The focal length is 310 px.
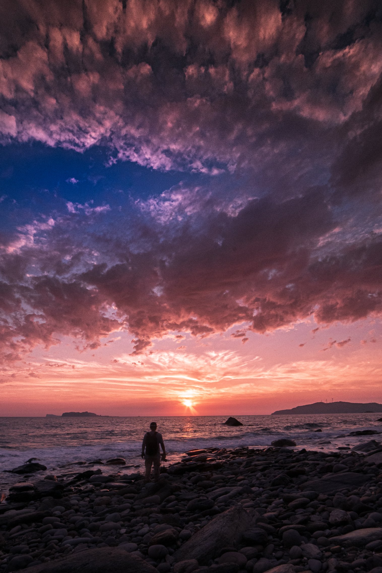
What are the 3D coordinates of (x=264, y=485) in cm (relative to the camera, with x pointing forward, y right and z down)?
(1091, 262, 710)

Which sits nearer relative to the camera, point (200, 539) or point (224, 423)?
point (200, 539)

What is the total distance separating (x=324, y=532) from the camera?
619cm

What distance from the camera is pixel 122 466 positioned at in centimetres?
1942

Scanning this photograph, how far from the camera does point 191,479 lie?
1294cm

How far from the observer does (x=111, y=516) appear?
28.3 ft

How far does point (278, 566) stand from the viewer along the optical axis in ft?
16.3

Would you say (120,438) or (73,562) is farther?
(120,438)

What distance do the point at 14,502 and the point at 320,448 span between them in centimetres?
2168

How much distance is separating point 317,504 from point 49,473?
51.9 feet

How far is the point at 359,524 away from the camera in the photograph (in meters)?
6.36

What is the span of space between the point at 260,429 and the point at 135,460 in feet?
115

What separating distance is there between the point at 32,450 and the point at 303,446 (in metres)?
24.1

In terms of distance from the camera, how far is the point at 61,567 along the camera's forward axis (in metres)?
5.29

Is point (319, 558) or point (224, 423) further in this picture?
point (224, 423)

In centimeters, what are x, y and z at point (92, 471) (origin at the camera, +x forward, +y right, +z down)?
(1587, -509, 958)

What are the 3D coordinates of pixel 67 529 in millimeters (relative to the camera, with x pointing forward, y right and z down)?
(8000, -3236, 6349)

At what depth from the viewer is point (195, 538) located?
20.7ft

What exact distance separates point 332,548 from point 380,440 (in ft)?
93.1

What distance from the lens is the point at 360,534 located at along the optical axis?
560cm

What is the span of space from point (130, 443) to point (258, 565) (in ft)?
105

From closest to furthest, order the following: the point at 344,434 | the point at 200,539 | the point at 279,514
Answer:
the point at 200,539 → the point at 279,514 → the point at 344,434

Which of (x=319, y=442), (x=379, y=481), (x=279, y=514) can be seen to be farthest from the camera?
(x=319, y=442)
